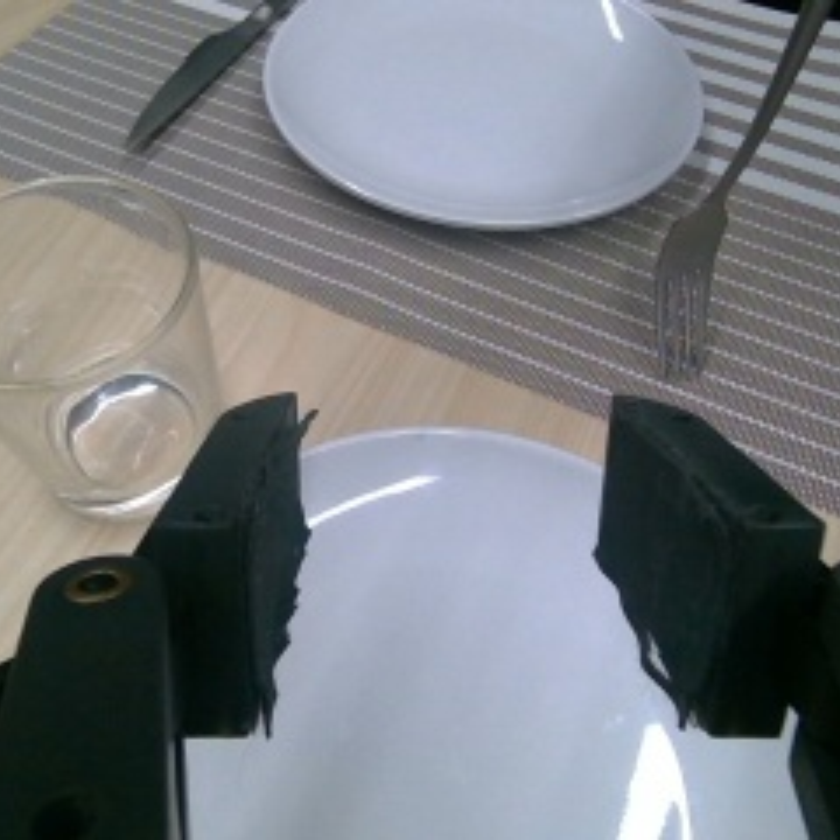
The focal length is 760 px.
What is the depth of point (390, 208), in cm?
30.5
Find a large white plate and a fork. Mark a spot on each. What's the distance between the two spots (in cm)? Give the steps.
Large white plate: pixel (498, 113), depth ≈ 35.7 cm
Fork: pixel (694, 239), depth ≈ 31.9 cm
Gap across the image ≈ 10.3 cm
Depth gap = 35.7 − 31.9 = 3.8 cm
Distance = √(gap across the image² + depth gap²) = √(10.3² + 3.8²) = 11.0 cm
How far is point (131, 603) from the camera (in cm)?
6.6
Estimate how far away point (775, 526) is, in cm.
7.0
